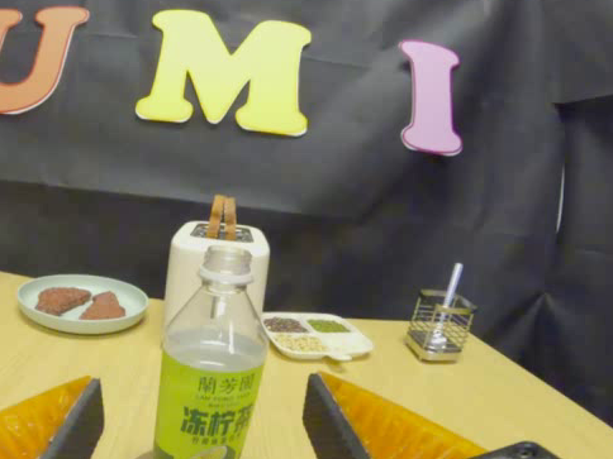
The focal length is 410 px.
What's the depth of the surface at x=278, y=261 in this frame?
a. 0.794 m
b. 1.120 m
a. 0.794 m
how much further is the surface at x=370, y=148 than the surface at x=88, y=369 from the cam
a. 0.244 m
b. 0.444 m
b. 0.444 m
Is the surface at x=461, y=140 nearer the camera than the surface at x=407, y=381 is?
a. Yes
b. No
b. No
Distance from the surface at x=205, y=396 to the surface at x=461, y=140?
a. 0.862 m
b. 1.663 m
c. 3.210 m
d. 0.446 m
a. 0.862 m
